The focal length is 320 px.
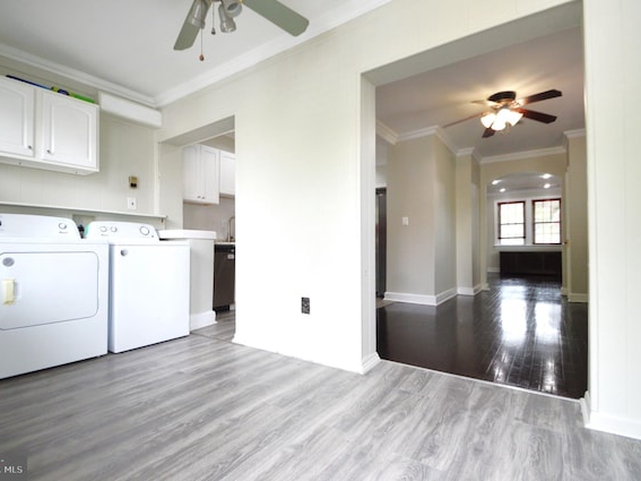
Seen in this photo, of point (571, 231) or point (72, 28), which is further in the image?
point (571, 231)

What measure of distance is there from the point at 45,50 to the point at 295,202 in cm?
252

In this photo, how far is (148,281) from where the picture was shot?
265cm

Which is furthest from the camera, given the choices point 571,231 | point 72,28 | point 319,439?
point 571,231

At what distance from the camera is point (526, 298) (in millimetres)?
5382

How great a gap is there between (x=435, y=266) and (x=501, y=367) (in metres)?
2.43

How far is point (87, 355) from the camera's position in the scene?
2320 mm

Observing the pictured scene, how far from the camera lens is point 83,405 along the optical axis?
5.48ft

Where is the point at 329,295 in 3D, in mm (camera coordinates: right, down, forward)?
(62, 395, 2271)

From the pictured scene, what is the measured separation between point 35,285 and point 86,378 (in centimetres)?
71

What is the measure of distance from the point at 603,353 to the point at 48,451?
2459 mm

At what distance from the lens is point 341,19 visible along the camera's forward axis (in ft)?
7.30

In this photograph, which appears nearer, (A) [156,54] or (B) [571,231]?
(A) [156,54]

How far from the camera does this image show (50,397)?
1.75m

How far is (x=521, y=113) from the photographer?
3.52m

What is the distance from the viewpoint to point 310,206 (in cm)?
237

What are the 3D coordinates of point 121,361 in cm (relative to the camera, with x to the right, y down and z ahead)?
(-148, 90, 232)

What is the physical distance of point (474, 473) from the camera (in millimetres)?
1209

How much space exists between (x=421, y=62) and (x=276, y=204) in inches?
54.9

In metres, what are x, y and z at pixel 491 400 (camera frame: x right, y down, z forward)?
(0.94, 0.88, 1.79)

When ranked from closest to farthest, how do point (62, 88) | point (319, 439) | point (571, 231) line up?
point (319, 439) → point (62, 88) → point (571, 231)

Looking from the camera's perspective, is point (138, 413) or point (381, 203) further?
point (381, 203)

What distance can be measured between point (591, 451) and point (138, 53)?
12.8ft
